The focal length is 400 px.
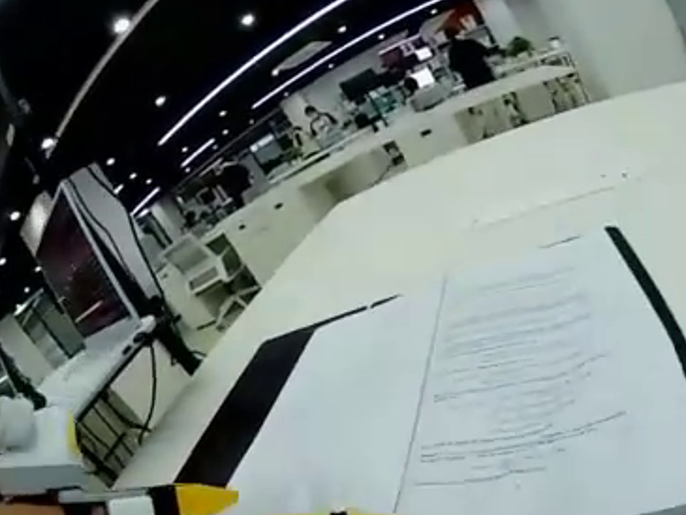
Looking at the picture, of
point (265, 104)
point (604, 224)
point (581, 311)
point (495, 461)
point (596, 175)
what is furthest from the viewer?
point (265, 104)

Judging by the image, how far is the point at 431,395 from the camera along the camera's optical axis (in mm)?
273

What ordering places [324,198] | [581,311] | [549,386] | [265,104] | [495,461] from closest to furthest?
[495,461] < [549,386] < [581,311] < [324,198] < [265,104]

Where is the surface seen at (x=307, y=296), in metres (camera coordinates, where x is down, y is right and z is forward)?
(0.062, -0.058, 0.645)

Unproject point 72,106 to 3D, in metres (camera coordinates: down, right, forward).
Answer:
(-1.596, -2.477, 2.941)

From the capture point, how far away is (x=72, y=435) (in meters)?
0.221

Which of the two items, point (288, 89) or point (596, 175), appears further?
point (288, 89)

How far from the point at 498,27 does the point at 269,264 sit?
571.1 centimetres

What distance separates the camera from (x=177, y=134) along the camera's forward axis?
5.439m

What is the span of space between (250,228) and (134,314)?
8.114ft

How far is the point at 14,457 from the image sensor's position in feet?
0.574

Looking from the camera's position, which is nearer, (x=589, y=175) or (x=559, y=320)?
(x=559, y=320)

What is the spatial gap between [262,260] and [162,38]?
9.269 ft

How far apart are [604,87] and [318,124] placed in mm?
4202

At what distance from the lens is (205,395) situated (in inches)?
20.50

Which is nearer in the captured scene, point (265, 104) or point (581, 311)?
point (581, 311)

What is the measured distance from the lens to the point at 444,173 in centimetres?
89.8

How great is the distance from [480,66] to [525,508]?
4.663 m

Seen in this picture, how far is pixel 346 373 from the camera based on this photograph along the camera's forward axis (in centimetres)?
37.1

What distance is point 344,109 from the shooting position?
227.50 inches

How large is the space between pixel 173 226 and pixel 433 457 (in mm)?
5579

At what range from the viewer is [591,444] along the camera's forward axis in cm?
16.4

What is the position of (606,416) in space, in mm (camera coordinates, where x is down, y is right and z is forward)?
(79, 149, 173)
